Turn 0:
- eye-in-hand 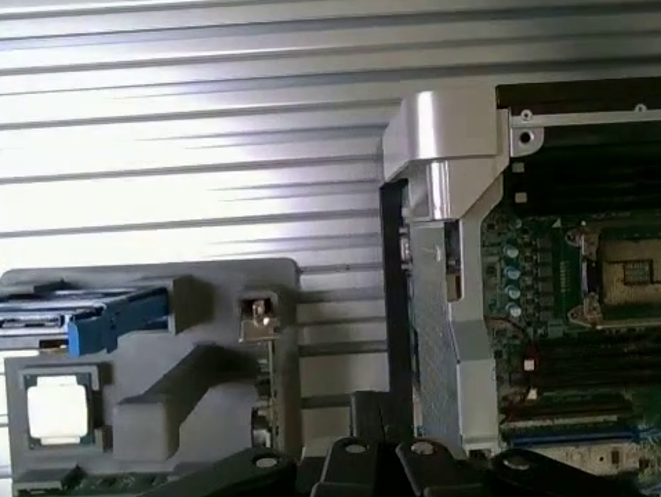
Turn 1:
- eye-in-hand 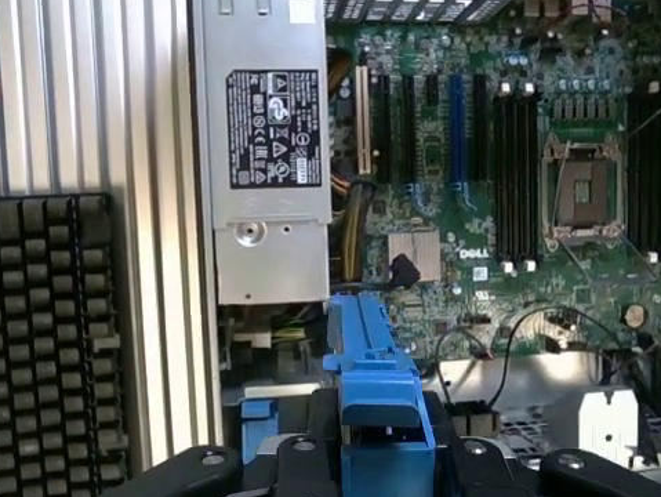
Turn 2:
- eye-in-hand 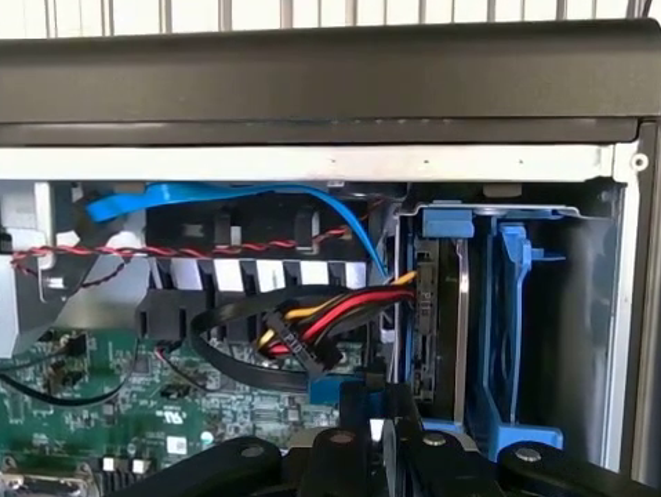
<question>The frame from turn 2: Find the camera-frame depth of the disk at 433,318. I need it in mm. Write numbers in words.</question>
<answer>one hundred eighty-eight millimetres</answer>
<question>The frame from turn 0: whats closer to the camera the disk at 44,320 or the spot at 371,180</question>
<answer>the disk at 44,320</answer>
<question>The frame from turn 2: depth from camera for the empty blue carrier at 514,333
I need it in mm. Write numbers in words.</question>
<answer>two hundred eight millimetres</answer>
